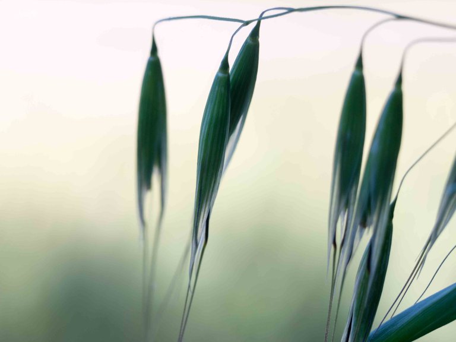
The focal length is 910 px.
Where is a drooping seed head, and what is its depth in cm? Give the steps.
Position in the image: (211, 152)
Opposite edges: (192, 266), (225, 56)
Size in the image = sqrt((225 - 192)**2 + (266 - 56)**2) = 213 px
Real size ~ 2.4 cm
Depth = focal length * real size / size in the image = 910 * 2.4 / 213 = 10.3 cm
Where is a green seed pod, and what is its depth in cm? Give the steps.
Position in the image: (347, 152)
Opposite edges: (328, 259), (360, 53)
Size in the image = sqrt((360 - 328)**2 + (259 - 53)**2) = 208 px
Real size ~ 2.4 cm
Depth = focal length * real size / size in the image = 910 * 2.4 / 208 = 10.5 cm
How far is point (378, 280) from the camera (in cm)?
10.8
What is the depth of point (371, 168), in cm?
10.0
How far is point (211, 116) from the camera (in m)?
0.104
